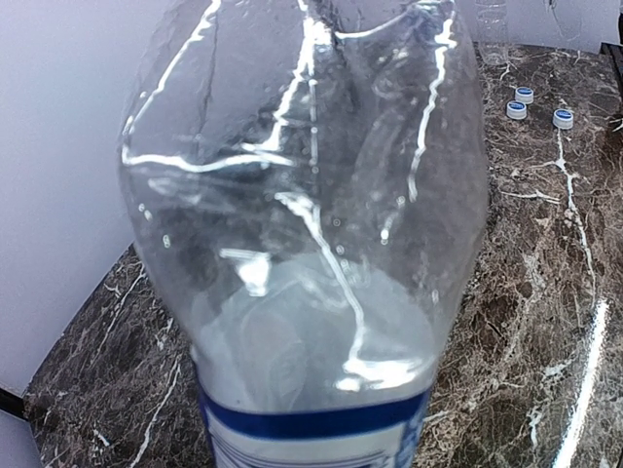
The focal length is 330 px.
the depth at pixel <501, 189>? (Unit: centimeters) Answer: 32.9
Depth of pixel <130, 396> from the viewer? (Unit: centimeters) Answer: 33.0
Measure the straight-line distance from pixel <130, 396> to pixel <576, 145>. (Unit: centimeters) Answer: 63.7
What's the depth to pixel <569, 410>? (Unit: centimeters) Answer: 17.1
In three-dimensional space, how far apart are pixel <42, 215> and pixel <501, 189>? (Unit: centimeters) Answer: 66.2
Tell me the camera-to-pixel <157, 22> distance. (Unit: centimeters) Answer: 49.7
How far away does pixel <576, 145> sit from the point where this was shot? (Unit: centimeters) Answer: 32.0
